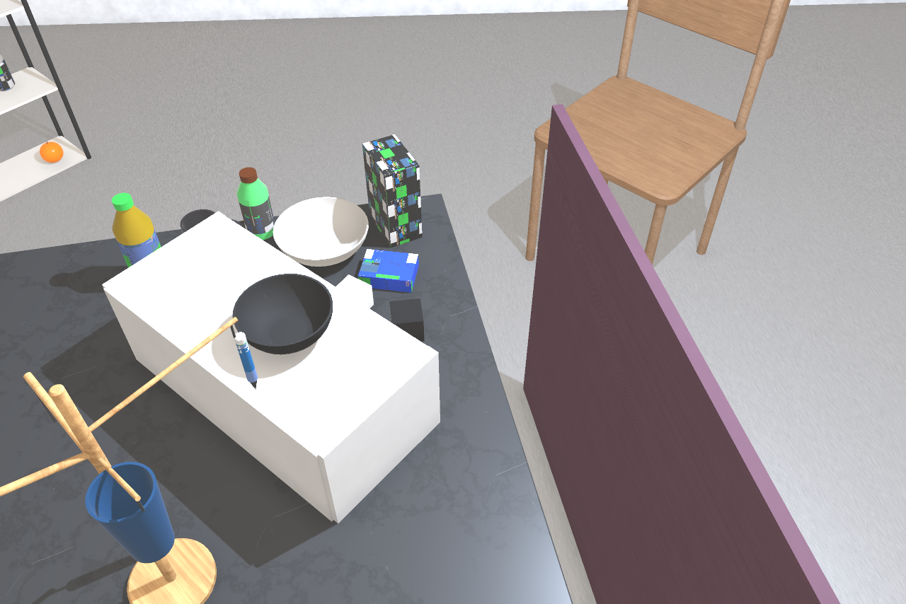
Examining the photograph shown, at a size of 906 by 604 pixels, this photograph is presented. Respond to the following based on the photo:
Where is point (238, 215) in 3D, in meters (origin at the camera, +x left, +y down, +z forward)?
(0.707, -0.285, 2.586)

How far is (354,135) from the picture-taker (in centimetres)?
289.5

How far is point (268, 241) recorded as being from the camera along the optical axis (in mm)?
1448

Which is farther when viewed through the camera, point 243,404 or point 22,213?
point 22,213

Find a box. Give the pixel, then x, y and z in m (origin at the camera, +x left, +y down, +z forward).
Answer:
(393, 189), at (0.102, -0.192, 1.344)

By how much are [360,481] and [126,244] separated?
57.6 cm

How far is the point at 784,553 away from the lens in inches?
34.52

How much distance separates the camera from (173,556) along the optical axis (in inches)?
39.92

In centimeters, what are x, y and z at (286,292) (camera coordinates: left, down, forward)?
(23.3, -1.3, 110.0)

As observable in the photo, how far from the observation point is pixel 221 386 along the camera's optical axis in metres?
1.033

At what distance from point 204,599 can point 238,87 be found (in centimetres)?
252.5

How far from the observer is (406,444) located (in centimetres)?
111.5

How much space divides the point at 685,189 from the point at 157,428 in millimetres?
1364

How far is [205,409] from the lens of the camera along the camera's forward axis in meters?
1.156

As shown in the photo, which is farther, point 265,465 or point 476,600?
point 265,465

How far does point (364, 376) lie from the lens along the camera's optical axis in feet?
3.372

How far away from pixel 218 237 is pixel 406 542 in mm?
544

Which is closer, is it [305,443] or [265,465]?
[305,443]
